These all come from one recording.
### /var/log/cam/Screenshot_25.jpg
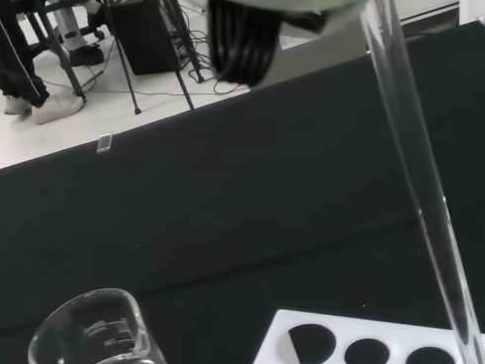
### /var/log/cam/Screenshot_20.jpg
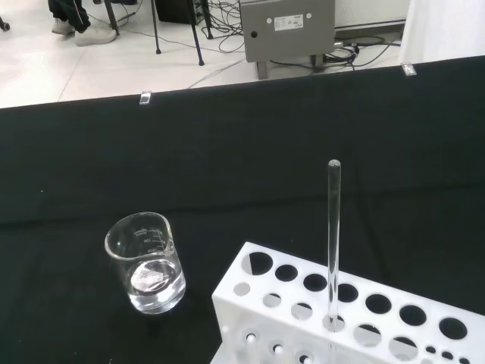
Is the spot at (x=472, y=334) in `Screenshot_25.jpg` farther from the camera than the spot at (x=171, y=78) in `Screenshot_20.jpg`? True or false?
False.

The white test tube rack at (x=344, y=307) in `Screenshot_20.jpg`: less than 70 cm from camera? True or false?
True.

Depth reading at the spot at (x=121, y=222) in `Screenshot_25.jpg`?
Approx. 61 cm.

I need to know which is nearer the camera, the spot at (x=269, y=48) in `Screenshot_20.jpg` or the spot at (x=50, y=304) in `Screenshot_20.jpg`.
The spot at (x=50, y=304) in `Screenshot_20.jpg`.

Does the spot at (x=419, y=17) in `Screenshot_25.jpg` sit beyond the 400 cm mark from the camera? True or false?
False.

